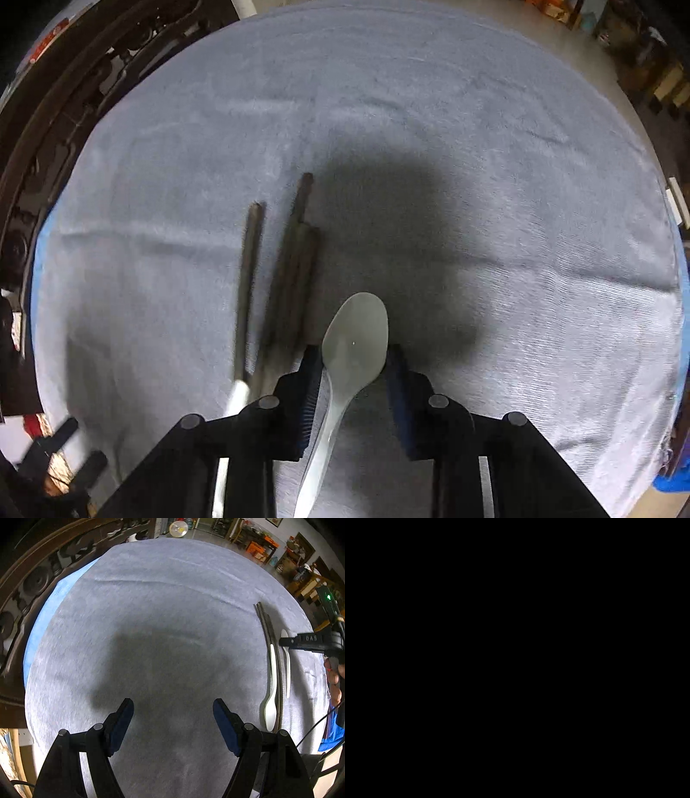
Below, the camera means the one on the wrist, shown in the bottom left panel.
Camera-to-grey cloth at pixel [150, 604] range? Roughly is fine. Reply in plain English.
I'd say 0.17 meters.
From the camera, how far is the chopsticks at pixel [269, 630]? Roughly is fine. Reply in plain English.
0.21 meters or so.
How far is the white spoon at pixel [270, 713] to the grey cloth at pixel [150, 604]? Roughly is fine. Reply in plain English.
Approximately 0.25 meters.
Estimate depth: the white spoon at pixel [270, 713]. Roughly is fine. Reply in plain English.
Looks like 0.15 meters.
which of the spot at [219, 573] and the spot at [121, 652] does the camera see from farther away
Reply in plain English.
The spot at [219, 573] is more distant.
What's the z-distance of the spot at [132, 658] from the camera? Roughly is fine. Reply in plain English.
It's 0.14 meters away.
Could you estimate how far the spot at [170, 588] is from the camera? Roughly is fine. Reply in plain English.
About 0.19 meters from the camera.
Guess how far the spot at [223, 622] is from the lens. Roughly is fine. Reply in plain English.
It's roughly 0.19 meters from the lens.
